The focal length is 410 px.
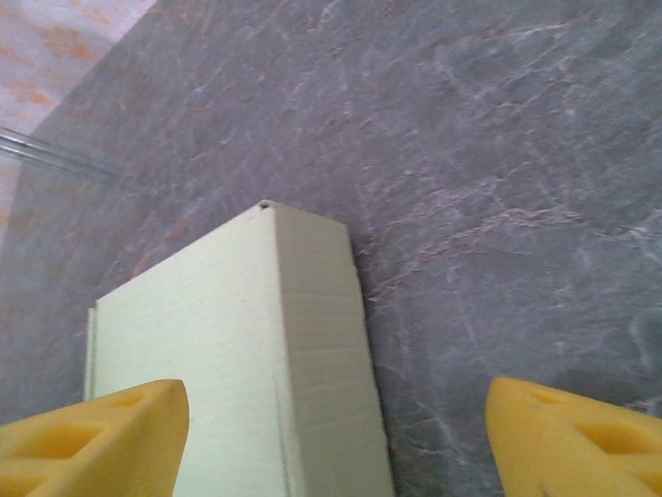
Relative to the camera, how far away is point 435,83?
15.8cm

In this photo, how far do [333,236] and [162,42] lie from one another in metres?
0.304

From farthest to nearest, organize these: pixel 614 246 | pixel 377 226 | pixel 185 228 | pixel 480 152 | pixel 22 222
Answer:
pixel 22 222 > pixel 185 228 > pixel 377 226 > pixel 480 152 > pixel 614 246

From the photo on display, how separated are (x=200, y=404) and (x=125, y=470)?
2.96 inches

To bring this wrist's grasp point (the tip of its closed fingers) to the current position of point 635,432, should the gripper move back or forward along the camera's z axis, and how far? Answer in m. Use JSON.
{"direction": "back", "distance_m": 0.025}

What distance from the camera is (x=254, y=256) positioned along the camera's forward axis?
0.134 metres

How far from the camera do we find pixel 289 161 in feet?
0.675

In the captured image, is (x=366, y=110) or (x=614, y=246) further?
(x=366, y=110)

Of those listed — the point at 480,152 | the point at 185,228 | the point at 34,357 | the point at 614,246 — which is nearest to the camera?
the point at 614,246

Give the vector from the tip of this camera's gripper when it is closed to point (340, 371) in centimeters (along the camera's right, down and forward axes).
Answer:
(0.1, 0.6, 3.9)

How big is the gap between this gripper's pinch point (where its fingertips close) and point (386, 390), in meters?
0.056

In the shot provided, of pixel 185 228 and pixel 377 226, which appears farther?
pixel 185 228

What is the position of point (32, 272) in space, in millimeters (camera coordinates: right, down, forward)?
(-349, 32, 462)

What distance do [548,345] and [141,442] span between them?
10.4cm

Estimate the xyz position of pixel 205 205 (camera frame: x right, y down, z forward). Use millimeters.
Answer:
(-80, -24, 248)

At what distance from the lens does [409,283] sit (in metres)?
0.147

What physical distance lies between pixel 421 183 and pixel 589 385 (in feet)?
0.274

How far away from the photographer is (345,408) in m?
0.128

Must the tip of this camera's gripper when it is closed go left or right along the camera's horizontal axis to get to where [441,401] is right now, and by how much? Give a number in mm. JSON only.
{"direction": "right", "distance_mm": 34}

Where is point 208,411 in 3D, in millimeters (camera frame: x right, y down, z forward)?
(-43, 57, 137)

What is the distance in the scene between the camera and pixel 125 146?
1.169 ft

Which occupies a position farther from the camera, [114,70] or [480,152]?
[114,70]

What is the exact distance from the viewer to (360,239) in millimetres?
165

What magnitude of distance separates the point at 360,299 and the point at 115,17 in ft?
1.411

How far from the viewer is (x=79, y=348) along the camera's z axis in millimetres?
328

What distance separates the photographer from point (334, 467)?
0.117 m

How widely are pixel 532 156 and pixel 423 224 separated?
0.042m
